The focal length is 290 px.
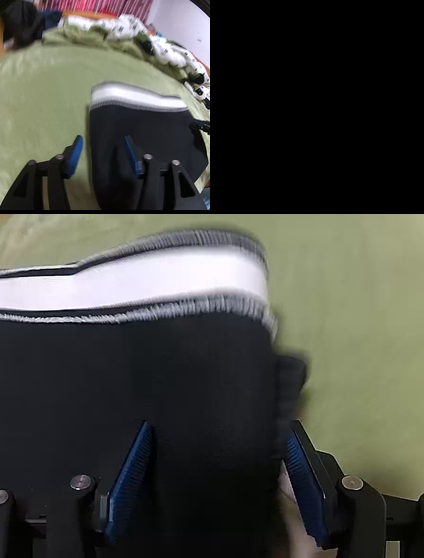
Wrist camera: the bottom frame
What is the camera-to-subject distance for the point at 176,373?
136 millimetres

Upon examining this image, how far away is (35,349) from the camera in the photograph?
0.179 m

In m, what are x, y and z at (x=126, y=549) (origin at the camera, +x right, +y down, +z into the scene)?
(-0.038, 0.074, 0.112)

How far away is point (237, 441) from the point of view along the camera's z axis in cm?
11.5

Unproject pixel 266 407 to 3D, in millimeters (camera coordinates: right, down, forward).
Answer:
(22, 9, 119)

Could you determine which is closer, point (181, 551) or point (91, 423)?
point (181, 551)

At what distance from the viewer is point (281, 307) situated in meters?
0.190

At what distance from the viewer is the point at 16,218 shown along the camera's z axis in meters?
0.547

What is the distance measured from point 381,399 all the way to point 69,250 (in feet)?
1.294

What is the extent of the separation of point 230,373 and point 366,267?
14.4cm

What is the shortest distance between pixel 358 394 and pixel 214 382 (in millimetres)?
86

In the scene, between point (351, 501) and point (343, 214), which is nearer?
point (351, 501)

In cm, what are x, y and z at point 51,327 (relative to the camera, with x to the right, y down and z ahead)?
(-11.2, -3.8, 17.9)

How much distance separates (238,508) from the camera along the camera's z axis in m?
0.109

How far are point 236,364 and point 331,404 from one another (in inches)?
2.59

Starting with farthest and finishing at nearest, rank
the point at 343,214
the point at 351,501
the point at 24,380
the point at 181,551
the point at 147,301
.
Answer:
1. the point at 343,214
2. the point at 24,380
3. the point at 147,301
4. the point at 181,551
5. the point at 351,501

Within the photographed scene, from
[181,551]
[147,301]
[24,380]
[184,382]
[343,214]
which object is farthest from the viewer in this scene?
[343,214]

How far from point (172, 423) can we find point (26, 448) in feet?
0.362

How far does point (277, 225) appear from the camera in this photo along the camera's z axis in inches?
8.87

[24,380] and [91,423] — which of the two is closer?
[91,423]

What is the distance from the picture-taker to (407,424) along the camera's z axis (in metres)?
0.135

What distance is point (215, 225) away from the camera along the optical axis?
0.250m

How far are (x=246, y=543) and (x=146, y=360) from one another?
0.097 metres
